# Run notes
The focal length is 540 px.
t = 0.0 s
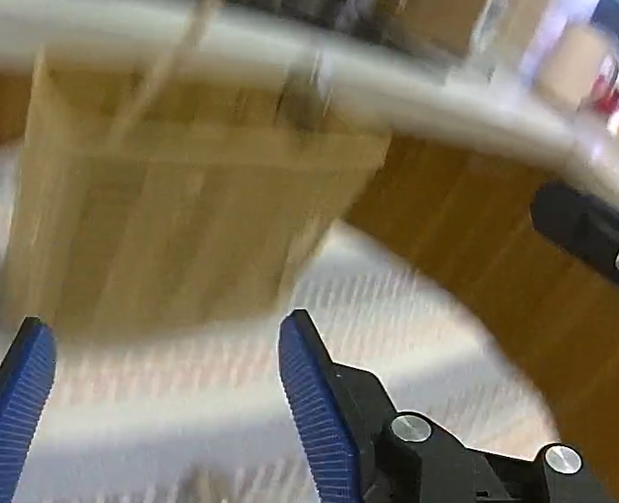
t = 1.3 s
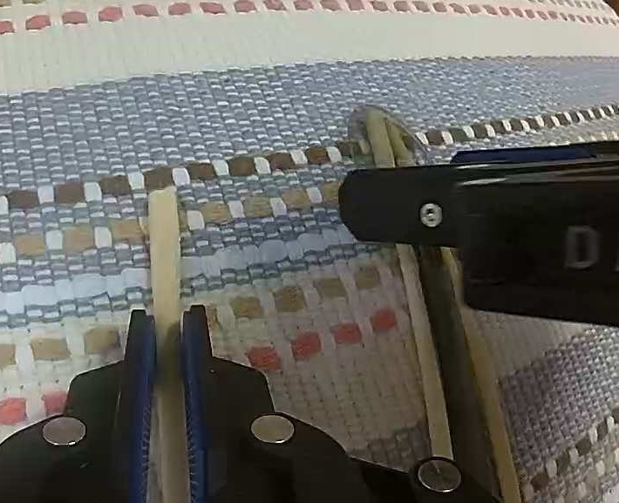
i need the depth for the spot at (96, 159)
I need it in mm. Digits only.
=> 141
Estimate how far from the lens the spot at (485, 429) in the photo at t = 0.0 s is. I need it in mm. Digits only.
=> 403
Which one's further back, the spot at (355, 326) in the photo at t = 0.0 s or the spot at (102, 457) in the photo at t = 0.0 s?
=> spot at (355, 326) in the photo at t = 0.0 s
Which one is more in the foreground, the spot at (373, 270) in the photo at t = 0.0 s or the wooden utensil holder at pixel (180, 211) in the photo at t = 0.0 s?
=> wooden utensil holder at pixel (180, 211) in the photo at t = 0.0 s
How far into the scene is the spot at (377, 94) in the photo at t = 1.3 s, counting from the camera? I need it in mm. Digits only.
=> 194
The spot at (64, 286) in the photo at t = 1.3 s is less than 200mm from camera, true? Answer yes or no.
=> yes
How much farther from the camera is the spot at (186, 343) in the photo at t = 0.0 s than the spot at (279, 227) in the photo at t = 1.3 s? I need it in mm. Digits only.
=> 167
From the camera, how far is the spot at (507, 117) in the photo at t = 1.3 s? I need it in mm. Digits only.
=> 219
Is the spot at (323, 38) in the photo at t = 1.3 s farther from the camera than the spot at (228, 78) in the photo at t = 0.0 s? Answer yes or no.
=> no
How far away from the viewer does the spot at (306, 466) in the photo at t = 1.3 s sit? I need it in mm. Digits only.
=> 76
